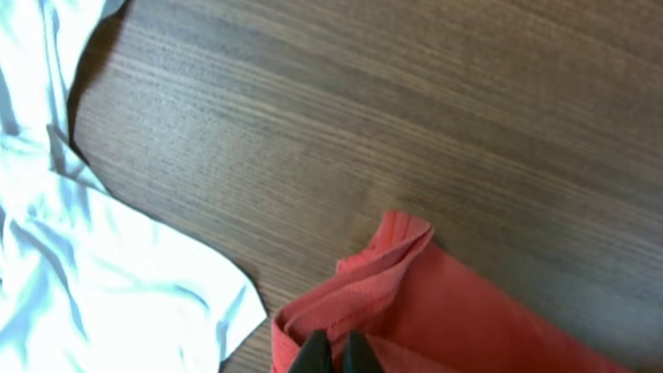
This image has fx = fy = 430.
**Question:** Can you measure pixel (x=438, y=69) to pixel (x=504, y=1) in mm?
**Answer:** Somewhere around 44 millimeters.

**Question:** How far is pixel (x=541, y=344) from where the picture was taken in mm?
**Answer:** Roughly 201 millimeters.

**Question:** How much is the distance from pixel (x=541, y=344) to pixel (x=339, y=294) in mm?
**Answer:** Looks like 101 millimeters.

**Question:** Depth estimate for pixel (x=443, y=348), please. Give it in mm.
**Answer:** Approximately 199 millimeters.

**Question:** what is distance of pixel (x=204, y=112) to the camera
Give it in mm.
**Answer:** 198 millimeters or so.

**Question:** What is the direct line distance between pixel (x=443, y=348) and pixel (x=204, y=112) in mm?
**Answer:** Around 157 millimeters, point to point.

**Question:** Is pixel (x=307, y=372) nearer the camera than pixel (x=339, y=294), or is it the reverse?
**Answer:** Pixel (x=307, y=372), it seems.

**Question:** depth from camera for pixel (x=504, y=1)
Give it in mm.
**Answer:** It's about 199 millimeters away.

